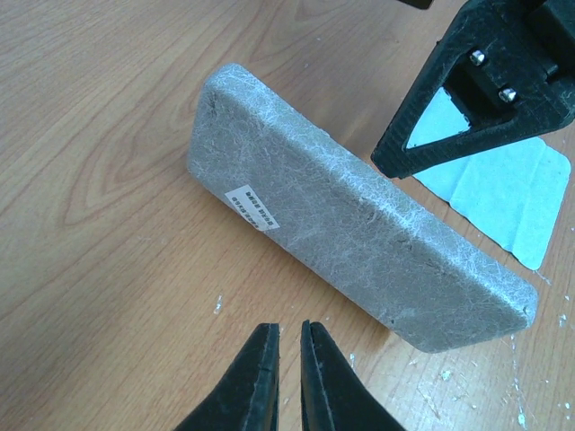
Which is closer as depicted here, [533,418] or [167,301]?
[167,301]

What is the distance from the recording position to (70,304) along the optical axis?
163 millimetres

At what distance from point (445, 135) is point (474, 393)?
0.616 ft

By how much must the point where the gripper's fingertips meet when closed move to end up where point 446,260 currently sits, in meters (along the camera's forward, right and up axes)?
(0.037, 0.060, 0.018)

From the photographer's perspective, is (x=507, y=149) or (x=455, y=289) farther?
(x=507, y=149)

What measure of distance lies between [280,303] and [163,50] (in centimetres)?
18.6

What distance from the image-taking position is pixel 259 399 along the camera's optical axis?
61mm

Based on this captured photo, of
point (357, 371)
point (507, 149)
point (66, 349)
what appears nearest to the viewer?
point (66, 349)

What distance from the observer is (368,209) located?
134 mm

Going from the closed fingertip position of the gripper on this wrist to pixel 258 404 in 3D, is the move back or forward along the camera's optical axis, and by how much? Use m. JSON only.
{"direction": "back", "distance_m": 0.035}

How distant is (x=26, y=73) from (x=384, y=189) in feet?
0.702

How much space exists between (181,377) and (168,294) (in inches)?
1.55

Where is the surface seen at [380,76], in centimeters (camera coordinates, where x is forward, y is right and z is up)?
(29.2, 8.0, 11.7)

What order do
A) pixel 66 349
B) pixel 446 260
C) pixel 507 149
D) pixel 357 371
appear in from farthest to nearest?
1. pixel 507 149
2. pixel 357 371
3. pixel 66 349
4. pixel 446 260

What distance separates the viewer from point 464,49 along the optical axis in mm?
151

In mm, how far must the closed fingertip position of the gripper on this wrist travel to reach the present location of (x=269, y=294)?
97

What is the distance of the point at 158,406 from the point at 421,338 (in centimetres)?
12.7

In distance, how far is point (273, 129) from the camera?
13.3 centimetres

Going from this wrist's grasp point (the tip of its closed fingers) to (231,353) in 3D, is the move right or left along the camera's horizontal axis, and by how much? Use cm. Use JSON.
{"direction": "left", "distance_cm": 2.8}

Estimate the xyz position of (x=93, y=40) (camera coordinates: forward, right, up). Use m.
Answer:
(0.226, -0.124, 0.114)

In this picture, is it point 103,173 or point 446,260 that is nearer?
point 446,260

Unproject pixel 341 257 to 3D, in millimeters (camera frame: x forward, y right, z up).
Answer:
(161, 26, -19)

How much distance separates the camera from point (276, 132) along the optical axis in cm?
13.3

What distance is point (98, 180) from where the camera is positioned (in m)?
0.190

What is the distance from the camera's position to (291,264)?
0.662 ft

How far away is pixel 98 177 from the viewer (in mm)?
191

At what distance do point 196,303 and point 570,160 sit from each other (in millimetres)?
349
